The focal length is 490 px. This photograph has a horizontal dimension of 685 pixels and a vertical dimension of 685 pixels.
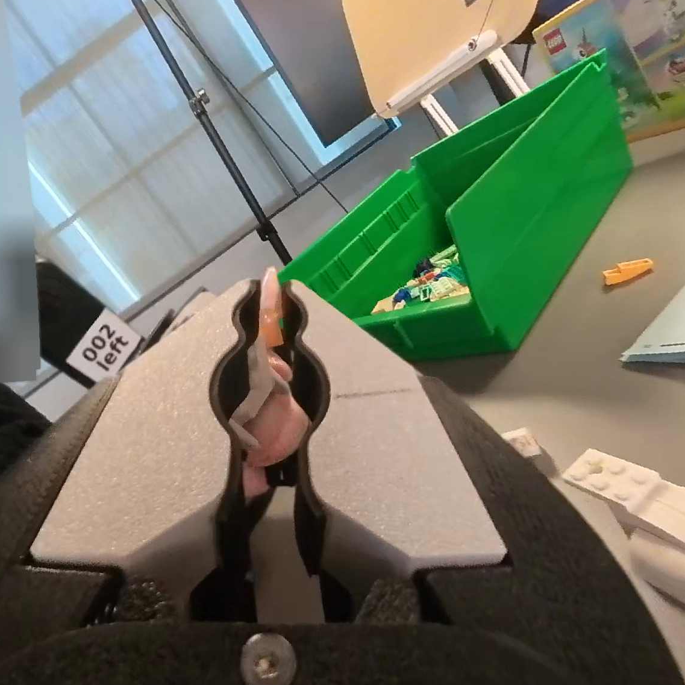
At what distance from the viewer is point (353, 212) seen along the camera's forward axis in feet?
1.699

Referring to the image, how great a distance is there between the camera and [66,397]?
9.349 feet

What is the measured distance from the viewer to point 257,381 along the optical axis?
22.1cm

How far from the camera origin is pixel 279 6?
1439mm

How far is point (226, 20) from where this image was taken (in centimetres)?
269.8

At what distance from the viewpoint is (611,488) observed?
178mm

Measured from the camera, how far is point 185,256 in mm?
2914

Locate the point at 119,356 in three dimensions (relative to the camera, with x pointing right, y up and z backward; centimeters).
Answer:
(-13.9, -0.8, -27.7)

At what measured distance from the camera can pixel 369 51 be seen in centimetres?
78.0

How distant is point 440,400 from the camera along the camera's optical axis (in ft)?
0.308
